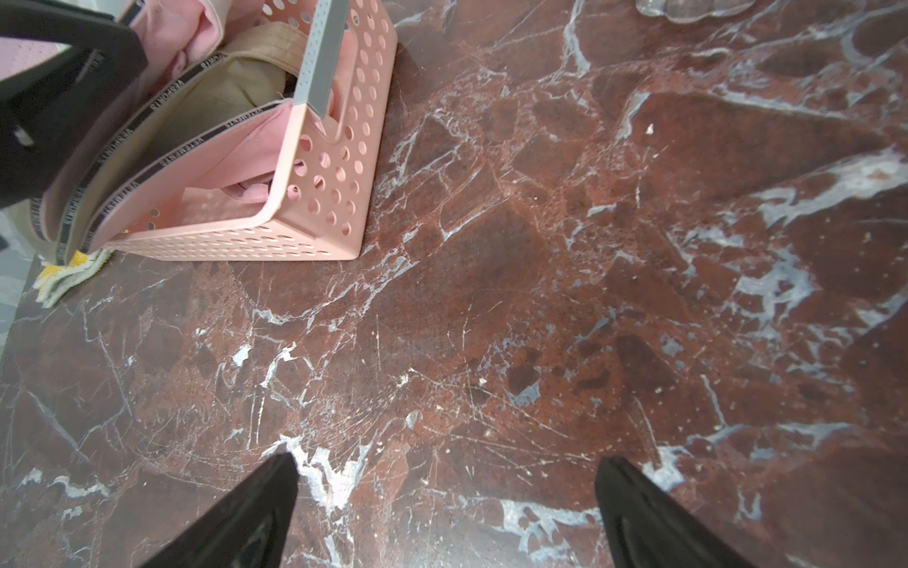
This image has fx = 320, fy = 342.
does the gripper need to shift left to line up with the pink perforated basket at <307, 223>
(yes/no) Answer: yes
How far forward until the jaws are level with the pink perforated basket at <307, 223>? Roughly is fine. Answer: approx. 12 cm
